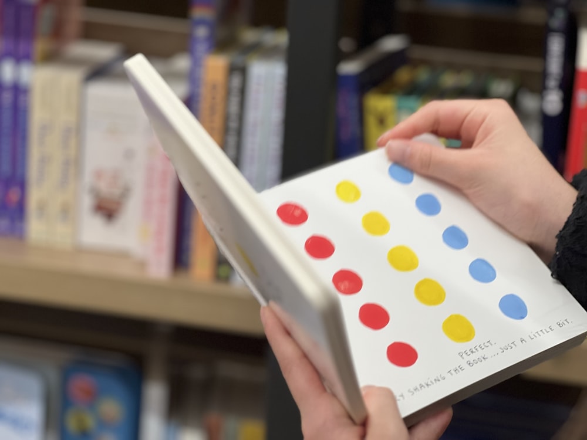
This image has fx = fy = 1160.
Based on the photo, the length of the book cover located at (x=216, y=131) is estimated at 210 mm.
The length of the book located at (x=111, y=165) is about 176 mm.
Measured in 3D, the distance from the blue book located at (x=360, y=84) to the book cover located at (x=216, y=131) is 139 mm.
